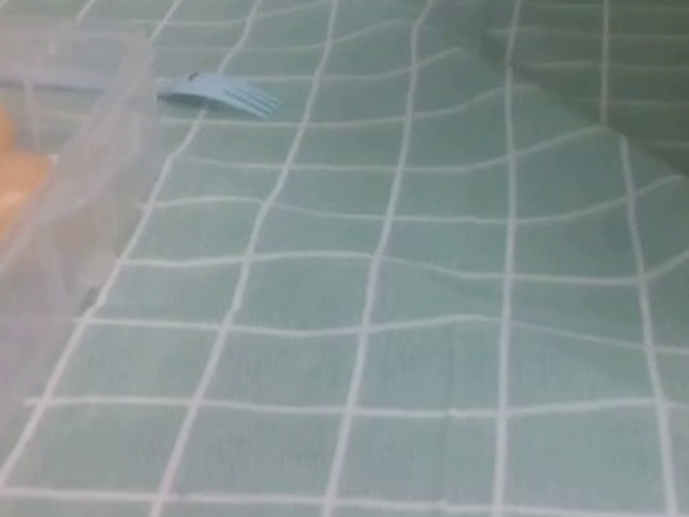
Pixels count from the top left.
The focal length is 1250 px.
Distance of pixel (220, 34) from the lens in cm? 63.3 centimeters
For this image, determine the depth of pixel (536, 56). (Unit: cm) 59.4 centimeters
Which object lies further away from the lens, pixel (156, 406) or pixel (636, 36)? pixel (636, 36)
Need depth of pixel (491, 98) from the camera. (Unit: cm) 53.7 centimeters
